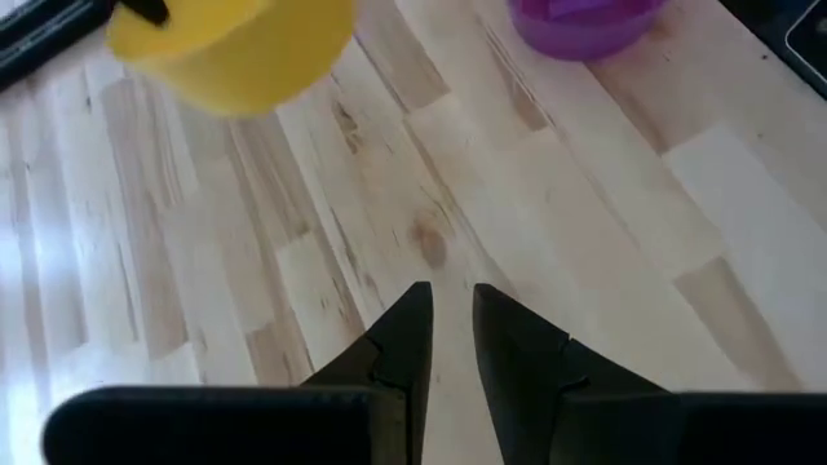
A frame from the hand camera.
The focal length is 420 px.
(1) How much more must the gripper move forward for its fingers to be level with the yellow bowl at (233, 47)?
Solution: 0.080 m.
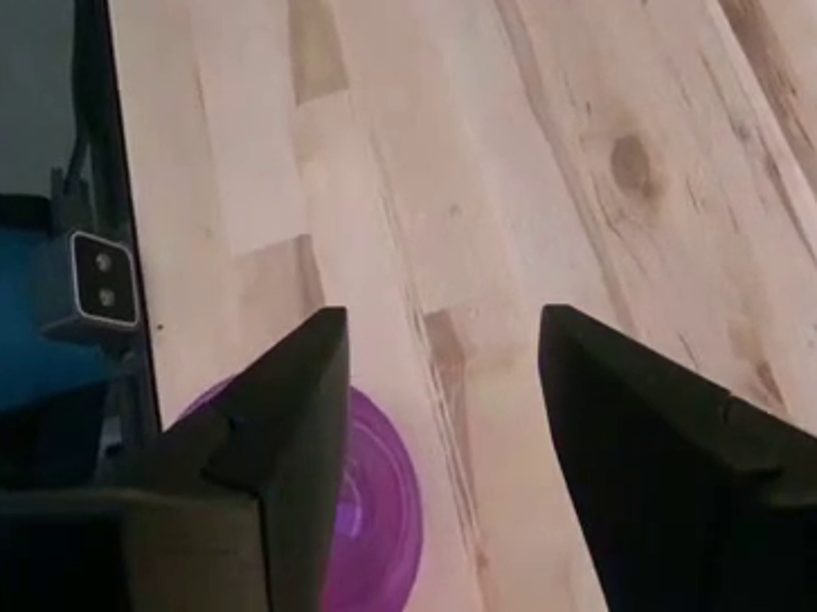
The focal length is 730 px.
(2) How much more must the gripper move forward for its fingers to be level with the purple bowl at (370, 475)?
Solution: 0.167 m.
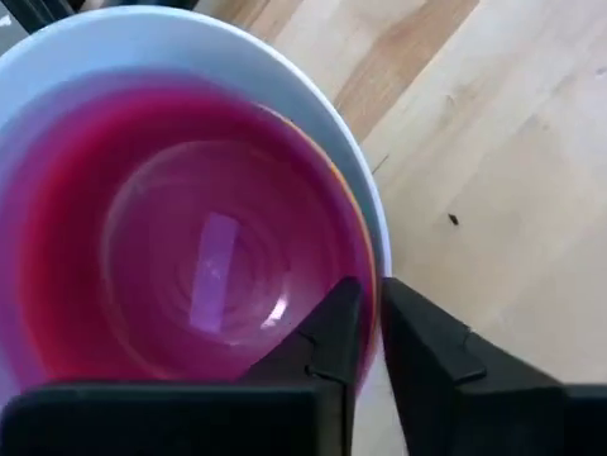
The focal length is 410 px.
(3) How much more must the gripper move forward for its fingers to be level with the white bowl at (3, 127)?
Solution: 0.024 m.
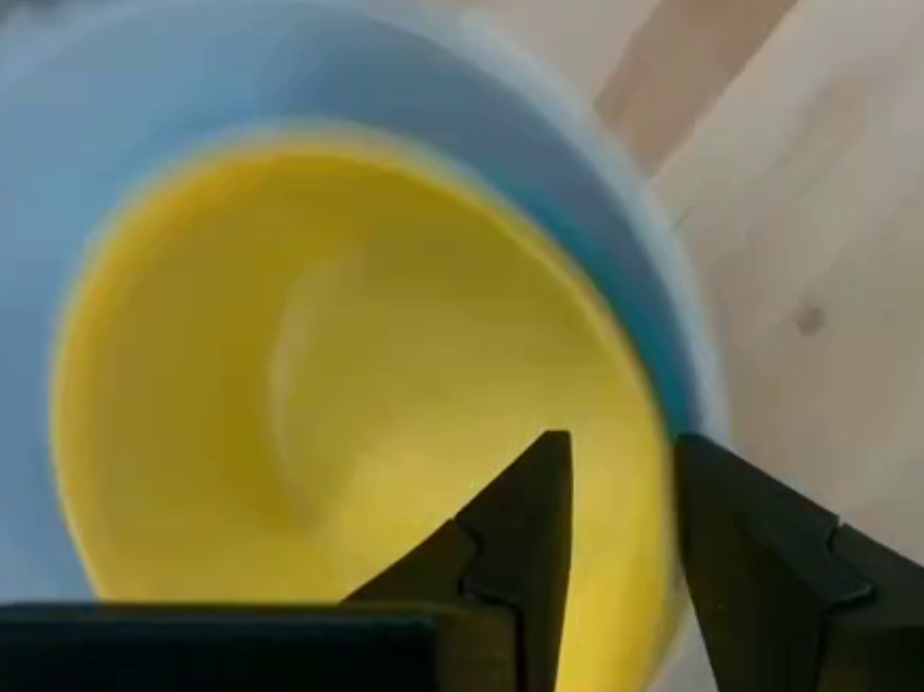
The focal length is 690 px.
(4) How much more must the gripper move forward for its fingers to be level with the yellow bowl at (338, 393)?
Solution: 0.068 m.
